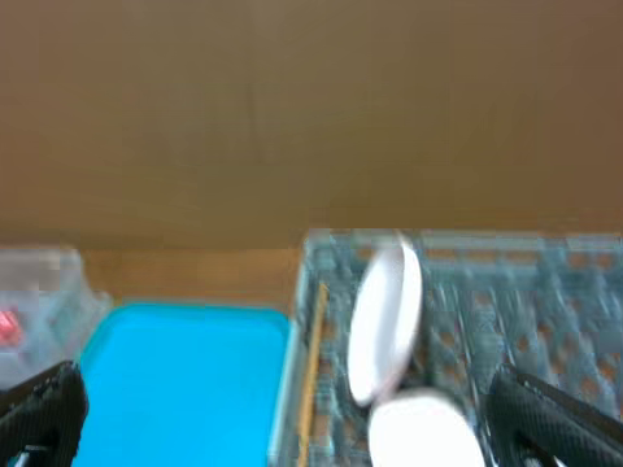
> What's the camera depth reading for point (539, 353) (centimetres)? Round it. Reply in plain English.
Point (539, 353) appears at a camera distance of 53 cm.
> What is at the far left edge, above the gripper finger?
It is a clear plastic container with something red inside.
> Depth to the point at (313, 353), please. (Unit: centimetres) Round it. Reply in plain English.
Judging by eye, the point at (313, 353) is 55 cm from the camera.
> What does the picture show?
A blurry close view of a grey rack holding white dishes and a thin wooden stick, beside a bright blue item and a clear container, with dark gripper fingers at the edges.
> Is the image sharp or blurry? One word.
Blurry
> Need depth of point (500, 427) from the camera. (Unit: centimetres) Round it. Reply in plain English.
From the viewpoint of this photo, point (500, 427) is 9 cm away.
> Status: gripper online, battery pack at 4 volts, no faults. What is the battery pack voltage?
4 volts
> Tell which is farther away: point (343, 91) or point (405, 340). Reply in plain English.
Comparing point (405, 340) and point (343, 91), the more distant object is point (343, 91).
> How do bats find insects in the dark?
Many bats use echolocation, making calls and listening for the echoes.
